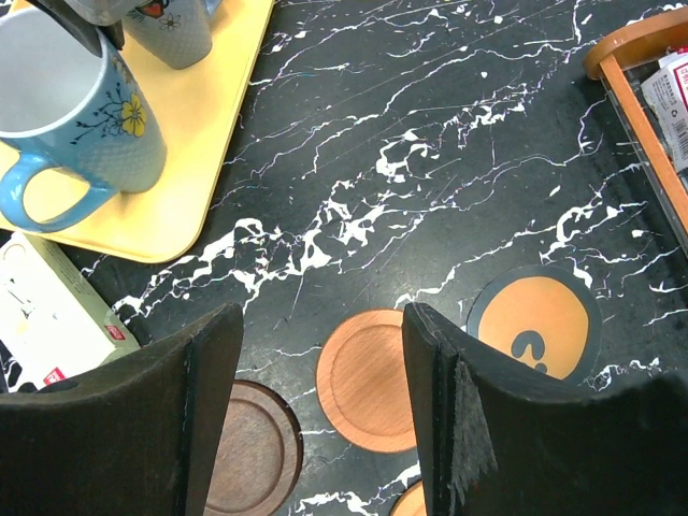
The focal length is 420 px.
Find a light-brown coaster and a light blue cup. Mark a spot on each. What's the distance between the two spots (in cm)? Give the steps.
Light-brown coaster: at (361, 373), depth ≈ 27.3 cm
Light blue cup: at (94, 133), depth ≈ 22.8 cm
Gap across the image ≈ 20.5 cm
Depth gap = 27.3 - 22.8 = 4.5 cm
Straight-line distance = √(gap across the image² + depth gap²) = √(20.5² + 4.5²) = 21.0 cm
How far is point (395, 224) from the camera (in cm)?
29.7
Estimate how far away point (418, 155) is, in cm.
30.6
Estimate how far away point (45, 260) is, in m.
0.279
